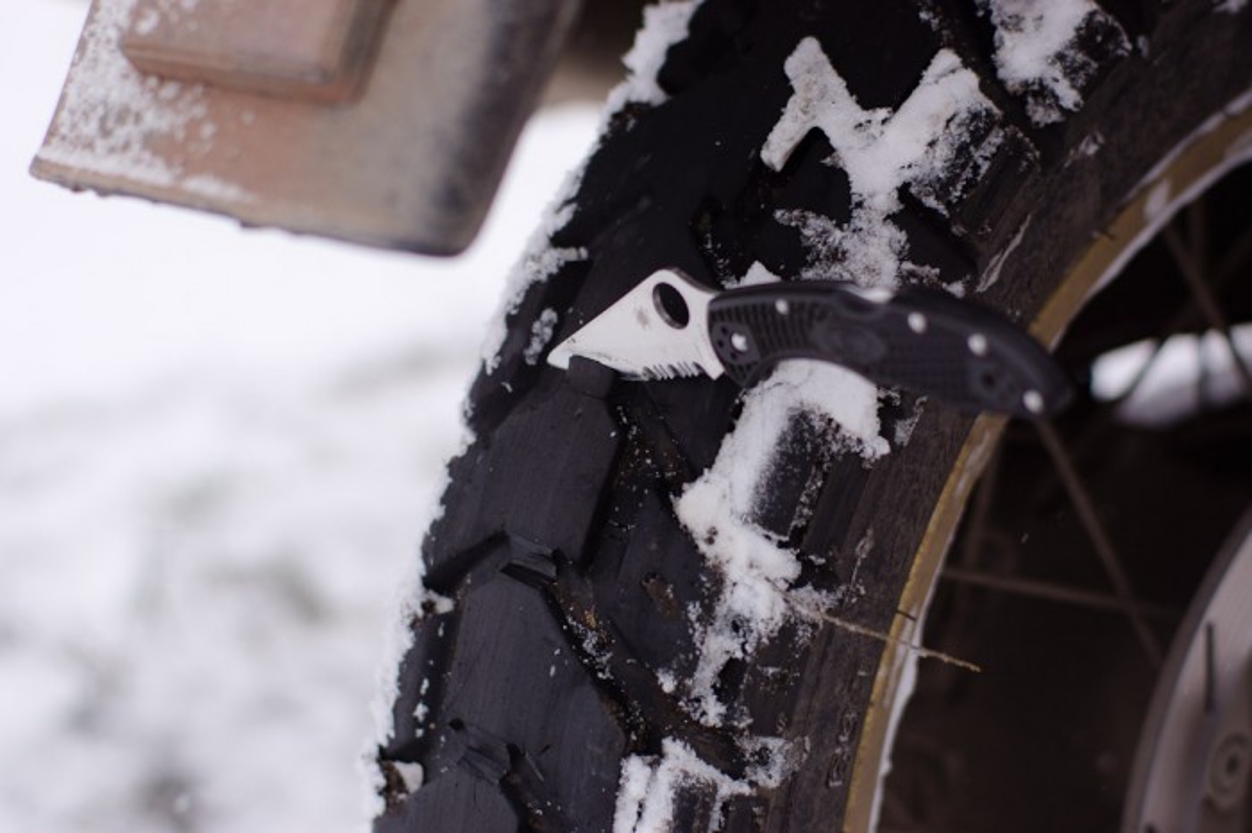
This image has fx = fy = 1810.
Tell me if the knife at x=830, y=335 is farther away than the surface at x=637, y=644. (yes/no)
No
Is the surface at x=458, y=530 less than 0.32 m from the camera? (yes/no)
No
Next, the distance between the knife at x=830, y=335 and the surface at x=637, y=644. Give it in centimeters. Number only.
15.4
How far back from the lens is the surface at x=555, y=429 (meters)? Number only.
0.669
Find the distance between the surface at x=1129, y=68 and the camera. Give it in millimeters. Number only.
658
